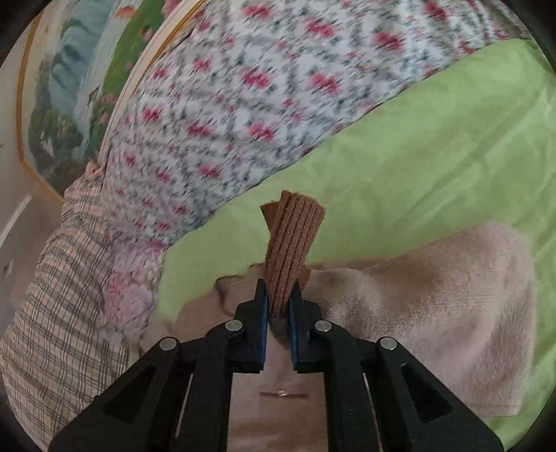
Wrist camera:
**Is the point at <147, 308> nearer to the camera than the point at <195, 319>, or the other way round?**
The point at <195, 319>

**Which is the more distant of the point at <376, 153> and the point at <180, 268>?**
The point at <180, 268>

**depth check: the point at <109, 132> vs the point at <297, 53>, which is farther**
The point at <109, 132>

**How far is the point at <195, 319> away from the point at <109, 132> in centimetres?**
75.2 centimeters

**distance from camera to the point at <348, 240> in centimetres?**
25.5 centimeters

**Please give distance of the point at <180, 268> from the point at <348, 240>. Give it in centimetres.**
46.8 centimeters

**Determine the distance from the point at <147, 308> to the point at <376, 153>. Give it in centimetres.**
77.9 centimeters

